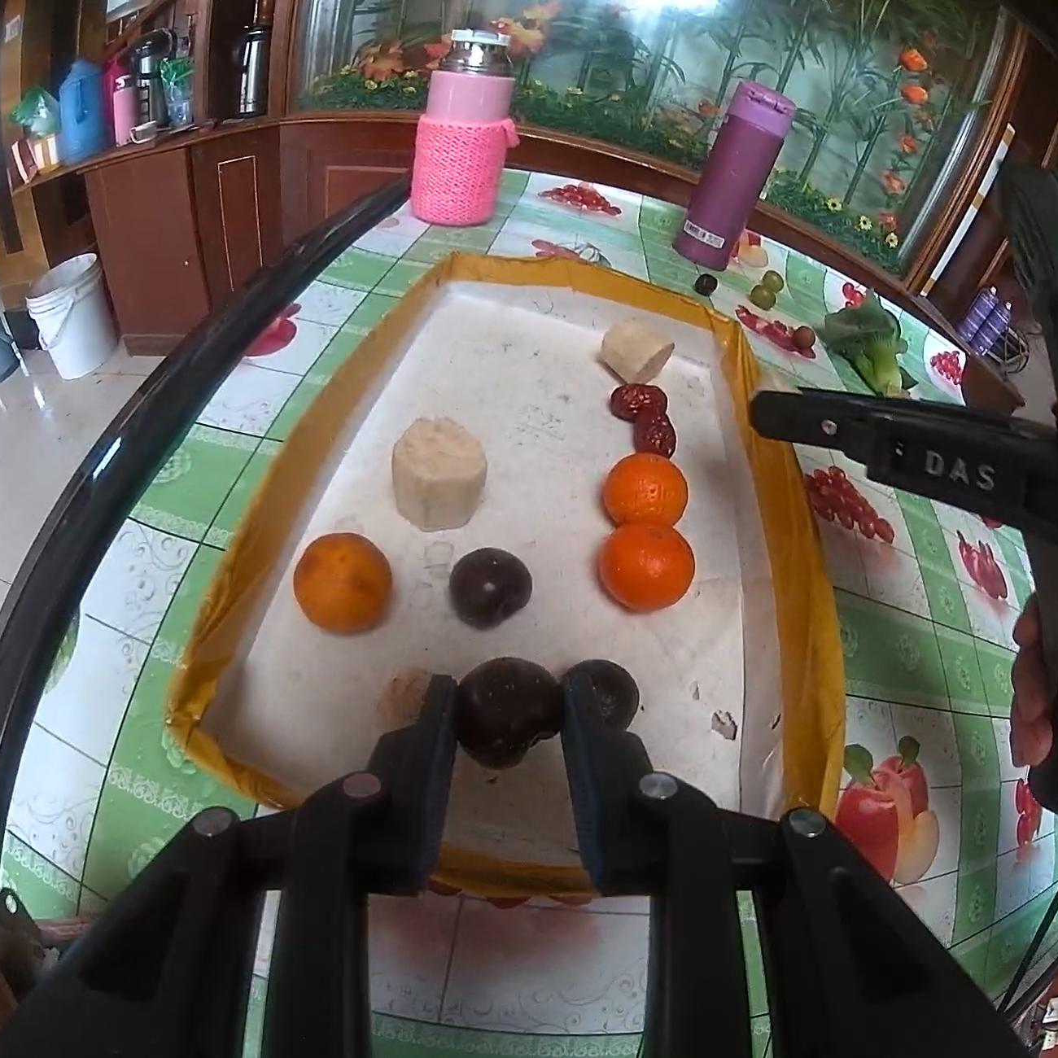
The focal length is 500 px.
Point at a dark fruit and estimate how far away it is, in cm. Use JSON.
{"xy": [491, 588], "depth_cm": 16.1}
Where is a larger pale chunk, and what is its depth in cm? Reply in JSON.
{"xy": [439, 483], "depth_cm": 16.7}
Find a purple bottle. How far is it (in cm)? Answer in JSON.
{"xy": [732, 176], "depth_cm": 33.5}
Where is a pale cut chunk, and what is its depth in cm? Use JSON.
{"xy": [635, 348], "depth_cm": 24.3}
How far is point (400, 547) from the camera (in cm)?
18.3
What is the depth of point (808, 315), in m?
0.433
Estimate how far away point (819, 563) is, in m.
0.158
